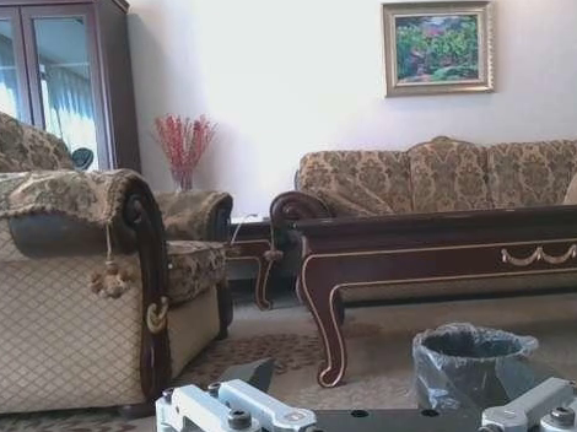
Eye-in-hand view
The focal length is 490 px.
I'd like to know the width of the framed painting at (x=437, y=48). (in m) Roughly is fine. It's about 0.79 metres across.
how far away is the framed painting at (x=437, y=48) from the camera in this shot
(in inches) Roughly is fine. It's roughly 136 inches from the lens.
